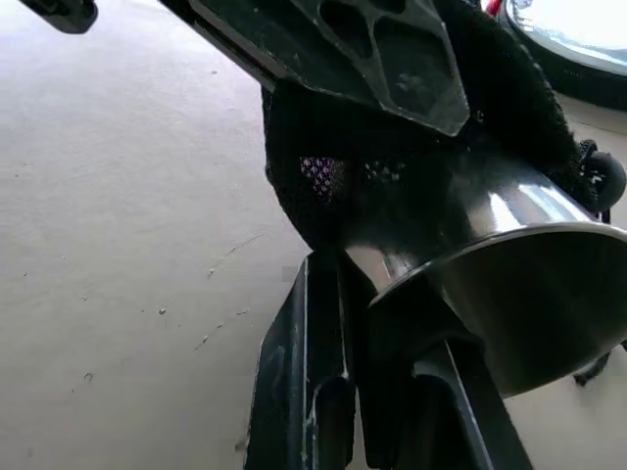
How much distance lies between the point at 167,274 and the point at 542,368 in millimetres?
116

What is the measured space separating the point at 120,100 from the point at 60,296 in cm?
13.3

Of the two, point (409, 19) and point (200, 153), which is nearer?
point (409, 19)

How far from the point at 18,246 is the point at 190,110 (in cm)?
10.7

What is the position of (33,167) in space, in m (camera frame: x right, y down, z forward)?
(-0.127, -0.031, 0.179)

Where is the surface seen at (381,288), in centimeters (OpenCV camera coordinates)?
(1.2, 0.9, 6.3)

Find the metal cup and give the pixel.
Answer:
(519, 284)

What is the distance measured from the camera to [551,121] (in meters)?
0.072

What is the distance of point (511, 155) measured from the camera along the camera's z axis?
7.5 centimetres

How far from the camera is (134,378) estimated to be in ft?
0.360

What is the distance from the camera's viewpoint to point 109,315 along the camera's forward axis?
0.408 ft

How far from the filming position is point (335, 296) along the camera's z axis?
0.065m

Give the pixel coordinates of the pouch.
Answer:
(318, 176)

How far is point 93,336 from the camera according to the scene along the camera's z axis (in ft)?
0.390

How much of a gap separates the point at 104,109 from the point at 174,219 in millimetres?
104

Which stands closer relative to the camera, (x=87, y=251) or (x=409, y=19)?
(x=409, y=19)

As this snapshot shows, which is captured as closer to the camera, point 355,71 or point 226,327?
point 355,71

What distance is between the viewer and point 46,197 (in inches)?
6.48

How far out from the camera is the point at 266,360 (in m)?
0.061
